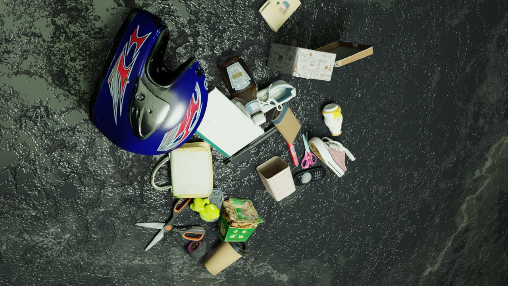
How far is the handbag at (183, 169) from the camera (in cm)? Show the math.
Edges: (150, 176), (213, 176)
Real size parallel to the image plane ≈ 18.3 cm
Size in pixels = 213 - 150 = 63 px
Focal length ≈ 360 px
Distance = focal length * real size / size in pixels = 360 * 18.3 / 63 = 104.6 cm
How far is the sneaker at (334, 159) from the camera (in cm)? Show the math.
Edges: (311, 138), (346, 171)
Real size parallel to the image plane ≈ 16.6 cm
Size in pixels = sqrt((346 - 311)^2 + (171 - 138)^2) = 48 px
Distance = focal length * real size / size in pixels = 360 * 16.6 / 48 = 124.5 cm
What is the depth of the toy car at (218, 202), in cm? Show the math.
Edges: (216, 187), (216, 220)
Real size parallel to the image plane ≈ 10.6 cm
Size in pixels = 220 - 187 = 33 px
Distance = focal length * real size / size in pixels = 360 * 10.6 / 33 = 115.6 cm
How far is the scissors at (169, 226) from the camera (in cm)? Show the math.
Edges: (144, 249), (204, 227)
Real size parallel to the image plane ≈ 19.8 cm
Size in pixels = sqrt((204 - 144)^2 + (249 - 227)^2) = 64 px
Distance = focal length * real size / size in pixels = 360 * 19.8 / 64 = 111.4 cm
